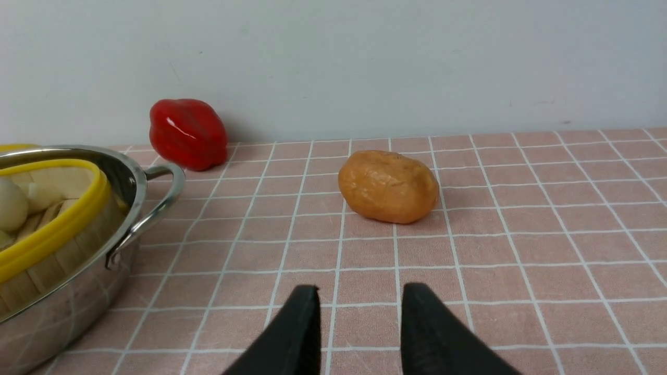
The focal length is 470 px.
Query: Where along the depth axis is the point at (473, 347), counting from the camera? (Unit: centimetres) Roughly is fine.
Result: 8 cm
Query: What's the camera's distance to the point at (17, 244)? (Unit: centimetres) Roughly is fine.
Result: 28 cm
Query: Can you tell if the point at (199, 38) is closer to the camera than the point at (355, 248)? True or false?
Result: false
Query: How much farther off is the point at (204, 249) than the point at (438, 361)? (Unit: centimetres) Roughly is fine.
Result: 33 cm
